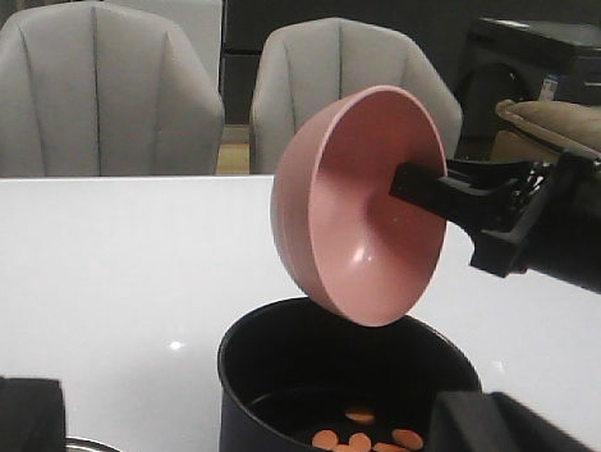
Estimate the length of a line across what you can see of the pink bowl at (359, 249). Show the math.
Actual size ≈ 12.6 cm
Edges: (355, 321), (360, 91)
Size in pixels = √((360 - 355)² + (321 - 91)²) = 230 px
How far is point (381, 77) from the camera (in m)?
1.398
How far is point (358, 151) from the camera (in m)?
0.389
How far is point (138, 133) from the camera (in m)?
1.341
